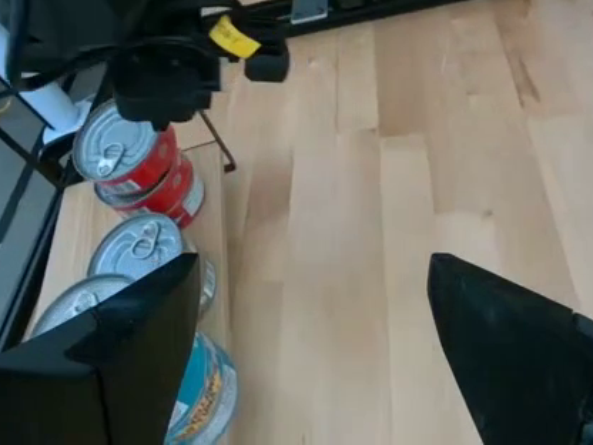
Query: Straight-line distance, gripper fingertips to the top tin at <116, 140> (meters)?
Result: My estimate: 0.327 m.
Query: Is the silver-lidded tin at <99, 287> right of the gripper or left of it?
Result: Going by the photo, left.
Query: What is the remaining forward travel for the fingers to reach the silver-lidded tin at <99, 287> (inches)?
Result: 5.7 in forward.
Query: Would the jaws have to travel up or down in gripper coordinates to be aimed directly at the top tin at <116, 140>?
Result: In the end effector's frame, the vertical direction toward the top tin at <116, 140> is down.
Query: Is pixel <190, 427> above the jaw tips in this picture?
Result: No.
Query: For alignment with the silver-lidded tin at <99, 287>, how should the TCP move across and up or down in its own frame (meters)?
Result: The gripper should go 0.118 m left and 0.094 m down.
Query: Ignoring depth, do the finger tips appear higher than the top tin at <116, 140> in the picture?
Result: No.
